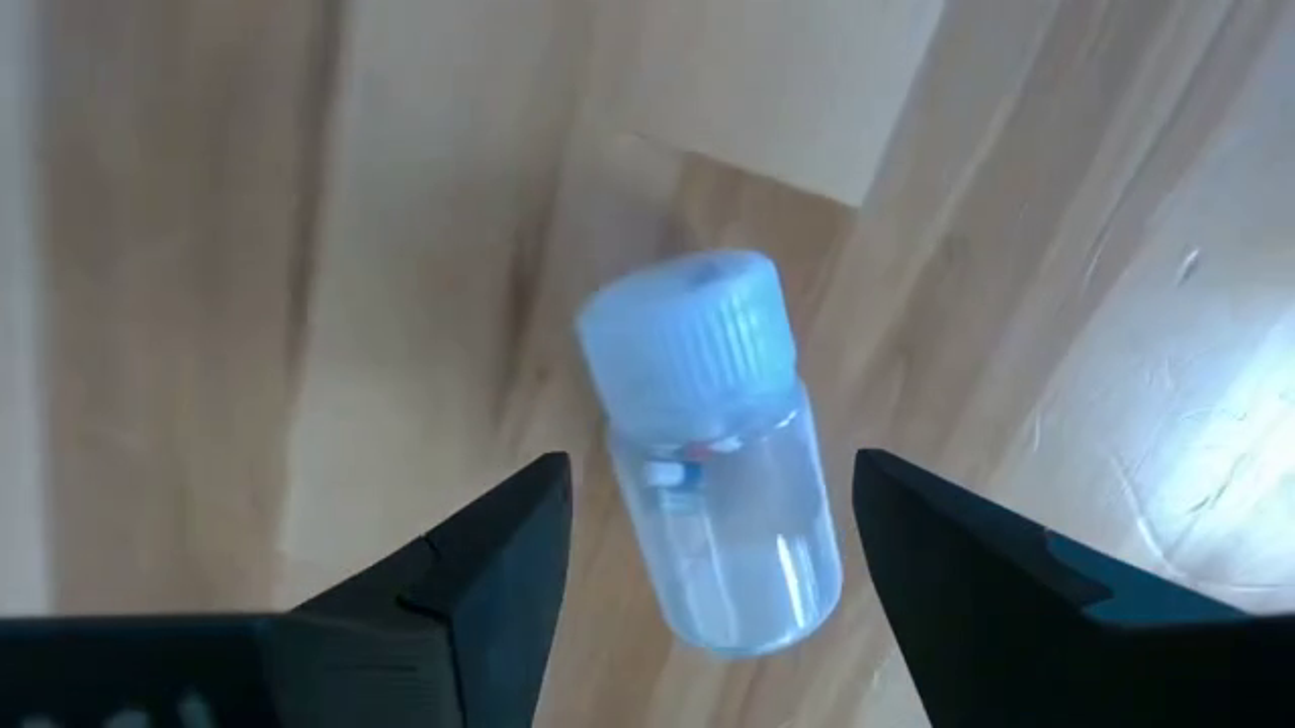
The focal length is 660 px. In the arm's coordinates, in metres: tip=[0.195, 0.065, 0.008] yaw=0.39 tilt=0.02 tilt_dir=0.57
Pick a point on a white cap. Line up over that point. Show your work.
White cap: at (684, 326)
Going straight down, the gripper lands at: (724, 476)
Gap right in the picture: about -0.007 m
Gap up in the picture: about 0.027 m
Picture right, in the arm's axes = (cos(yaw), sin(yaw)) = (cos(0.39), sin(0.39)) = (0.925, 0.380)
Picture up, in the arm's axes = (-sin(yaw), cos(yaw)) = (-0.380, 0.925)
Move = gap right * picture right + gap up * picture up = -0.007 * (0.925, 0.380) + 0.027 * (-0.380, 0.925) = (-0.017, 0.022) m
Goal = tip + move = (0.195, 0.065) + (-0.017, 0.022) = (0.178, 0.087) m
Length of the move = sqrt((-0.017)^2 + 0.022^2) = 0.028 m
Already lined up (within 0.02 m)? 0.028 >= 0.02, so no
